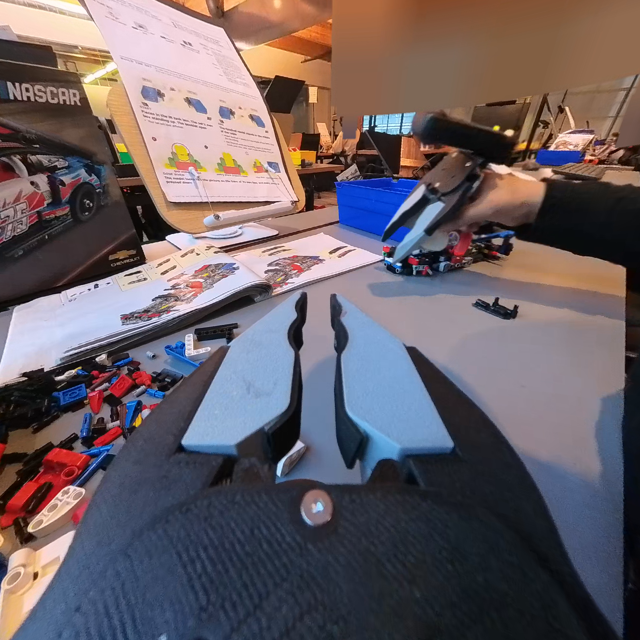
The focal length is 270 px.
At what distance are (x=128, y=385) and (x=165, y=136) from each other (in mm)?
426

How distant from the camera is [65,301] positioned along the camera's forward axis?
14.00 inches

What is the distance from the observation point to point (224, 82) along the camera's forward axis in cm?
54.4

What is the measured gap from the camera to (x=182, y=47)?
508 mm

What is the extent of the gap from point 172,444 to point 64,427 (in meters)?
0.218

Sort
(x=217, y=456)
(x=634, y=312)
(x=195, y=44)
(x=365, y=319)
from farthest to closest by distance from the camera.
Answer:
(x=195, y=44) > (x=634, y=312) > (x=365, y=319) > (x=217, y=456)

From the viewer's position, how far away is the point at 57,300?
36.2 cm

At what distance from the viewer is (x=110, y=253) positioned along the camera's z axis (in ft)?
1.471

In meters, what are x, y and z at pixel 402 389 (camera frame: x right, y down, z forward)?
(0.024, 0.020, 0.079)

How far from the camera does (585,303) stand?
1.205 feet

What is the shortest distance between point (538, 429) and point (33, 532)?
0.325 metres

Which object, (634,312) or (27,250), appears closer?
(27,250)

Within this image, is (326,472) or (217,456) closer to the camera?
(217,456)

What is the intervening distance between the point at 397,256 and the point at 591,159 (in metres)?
2.972

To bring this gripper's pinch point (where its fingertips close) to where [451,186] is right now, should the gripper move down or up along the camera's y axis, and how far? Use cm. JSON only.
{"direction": "up", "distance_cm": 15.6}

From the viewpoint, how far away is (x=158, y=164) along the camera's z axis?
430 millimetres

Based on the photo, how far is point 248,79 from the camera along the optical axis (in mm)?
591

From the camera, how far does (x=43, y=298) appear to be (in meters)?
0.368

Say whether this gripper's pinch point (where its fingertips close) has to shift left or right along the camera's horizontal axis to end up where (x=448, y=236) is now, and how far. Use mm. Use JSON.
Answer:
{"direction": "right", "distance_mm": 188}

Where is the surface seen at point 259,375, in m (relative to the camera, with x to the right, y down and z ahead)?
(-0.019, 0.017, 0.083)

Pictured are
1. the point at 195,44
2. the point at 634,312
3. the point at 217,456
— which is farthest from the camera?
the point at 195,44

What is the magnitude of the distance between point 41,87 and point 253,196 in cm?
29.9

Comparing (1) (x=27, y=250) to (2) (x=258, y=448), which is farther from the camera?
(1) (x=27, y=250)

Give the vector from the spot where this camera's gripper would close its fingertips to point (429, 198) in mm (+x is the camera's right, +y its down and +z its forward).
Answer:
(160, -163, 241)

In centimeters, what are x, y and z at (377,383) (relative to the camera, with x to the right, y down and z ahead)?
(1.7, 1.9, 8.0)

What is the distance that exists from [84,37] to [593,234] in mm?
7542

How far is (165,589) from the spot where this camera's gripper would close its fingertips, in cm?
12.7
